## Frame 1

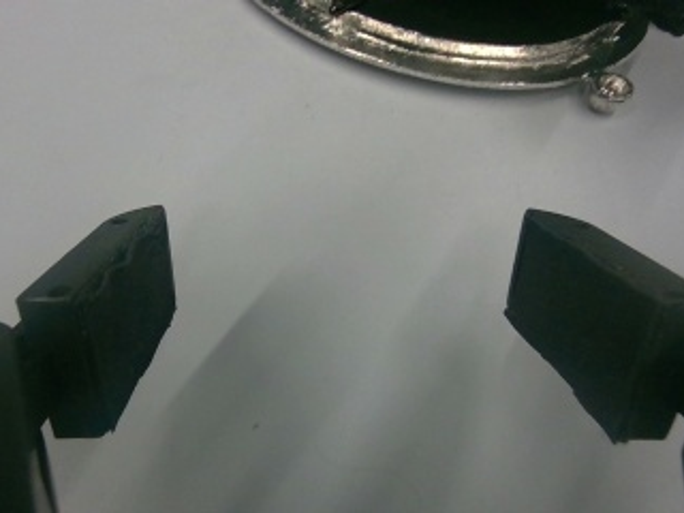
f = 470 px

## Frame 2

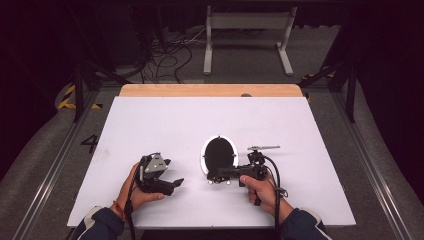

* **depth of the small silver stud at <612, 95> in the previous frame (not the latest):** 15.4 cm.
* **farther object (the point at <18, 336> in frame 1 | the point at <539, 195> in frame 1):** The point at <539, 195> in frame 1.
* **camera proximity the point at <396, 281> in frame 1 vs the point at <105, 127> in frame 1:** The point at <396, 281> in frame 1.
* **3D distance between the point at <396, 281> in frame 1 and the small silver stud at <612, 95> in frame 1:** 9.7 cm.
